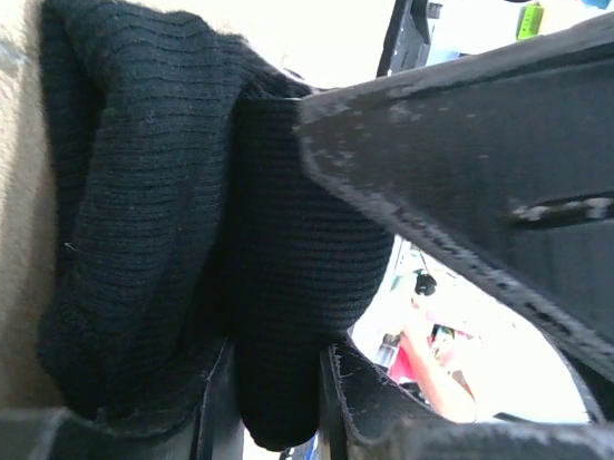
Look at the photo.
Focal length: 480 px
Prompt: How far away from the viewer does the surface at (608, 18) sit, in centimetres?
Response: Estimated at 6.1 centimetres.

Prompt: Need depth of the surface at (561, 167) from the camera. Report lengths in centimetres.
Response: Somewhere near 6.5 centimetres.

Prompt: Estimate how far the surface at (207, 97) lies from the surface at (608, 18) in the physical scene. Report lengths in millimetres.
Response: About 61 millimetres apart.

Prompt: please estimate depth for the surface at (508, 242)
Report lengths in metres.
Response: 0.068 metres or so.

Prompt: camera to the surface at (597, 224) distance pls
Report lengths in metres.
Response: 0.064 metres, roughly.

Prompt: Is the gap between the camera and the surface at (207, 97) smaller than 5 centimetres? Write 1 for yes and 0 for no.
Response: 0

